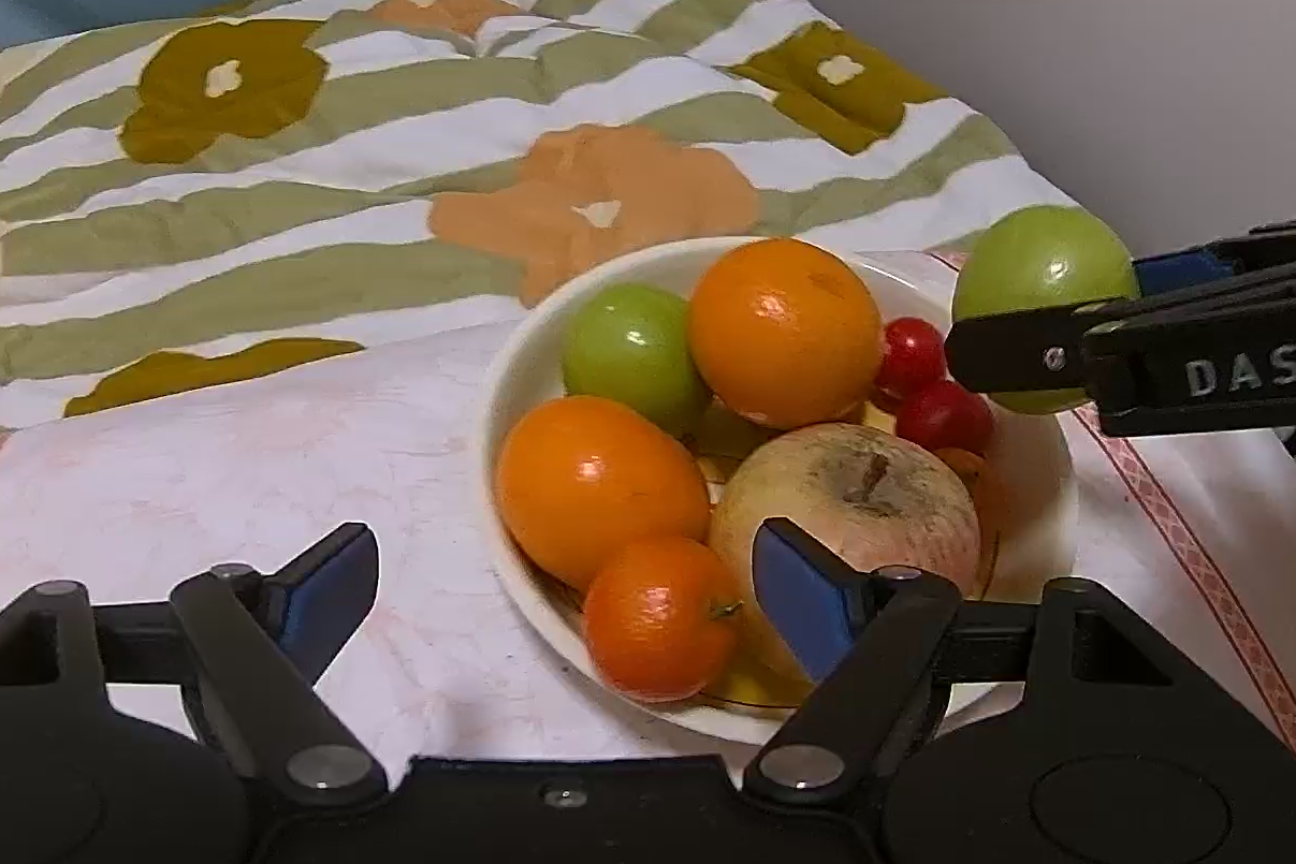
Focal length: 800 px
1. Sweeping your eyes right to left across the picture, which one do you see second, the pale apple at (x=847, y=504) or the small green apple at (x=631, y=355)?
the small green apple
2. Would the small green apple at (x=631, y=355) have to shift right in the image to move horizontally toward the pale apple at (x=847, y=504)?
yes
